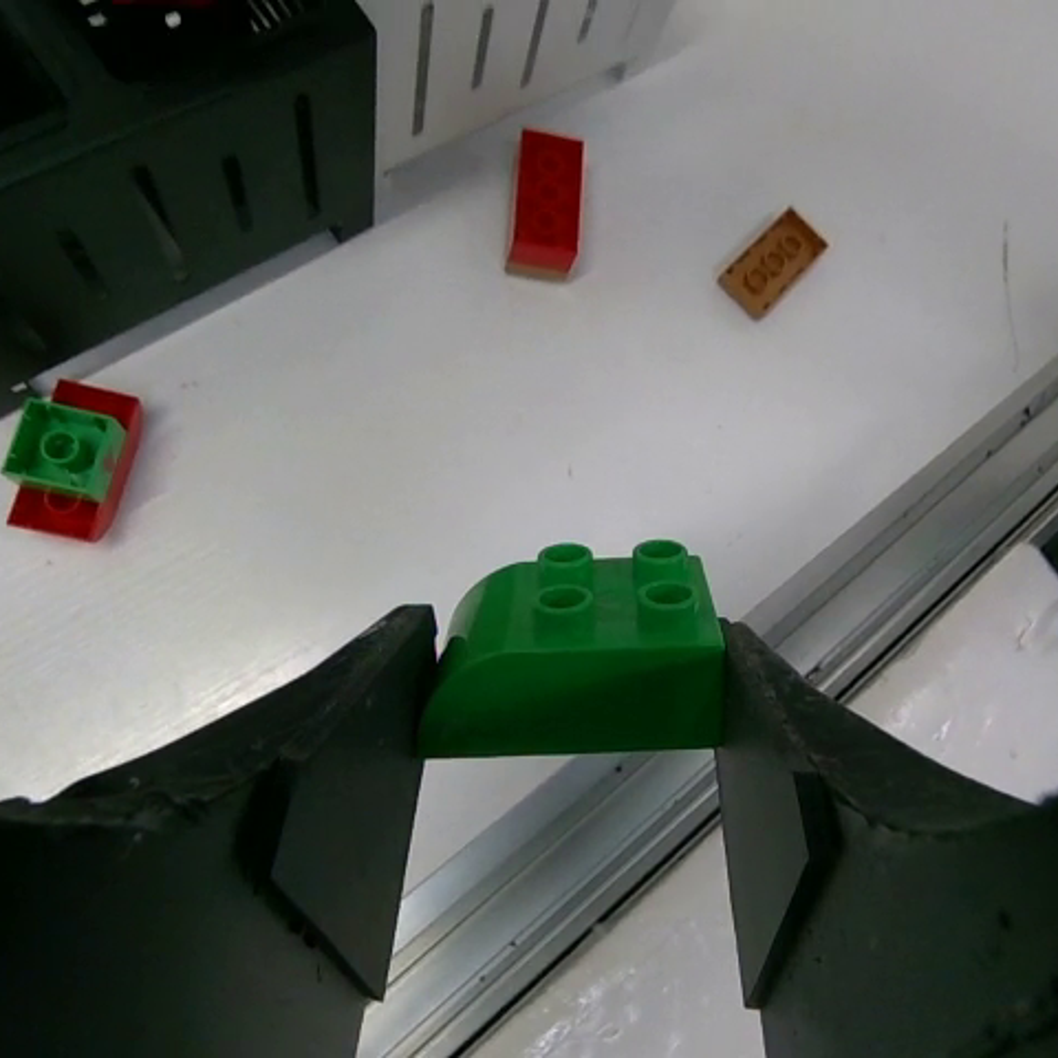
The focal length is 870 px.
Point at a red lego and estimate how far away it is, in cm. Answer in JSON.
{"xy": [545, 243], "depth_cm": 41.3}
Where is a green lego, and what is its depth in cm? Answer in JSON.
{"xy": [578, 651], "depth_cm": 12.7}
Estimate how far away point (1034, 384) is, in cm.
51.8
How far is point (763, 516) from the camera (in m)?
0.45
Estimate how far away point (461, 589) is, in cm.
39.9
